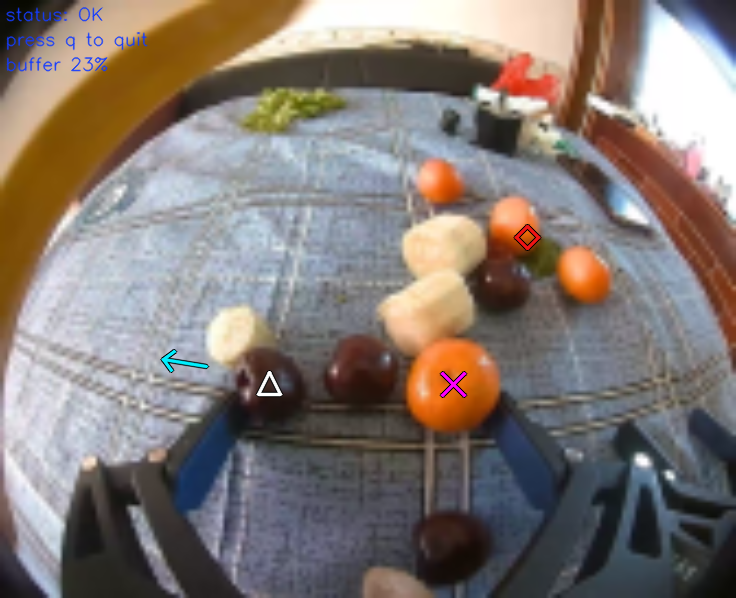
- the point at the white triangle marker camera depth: 0.097 m.
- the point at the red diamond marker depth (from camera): 0.145 m.
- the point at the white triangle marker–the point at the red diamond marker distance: 0.156 m.
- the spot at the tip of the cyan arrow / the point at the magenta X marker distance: 0.141 m.
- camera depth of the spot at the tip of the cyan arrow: 0.121 m.
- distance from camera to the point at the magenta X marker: 0.088 m.
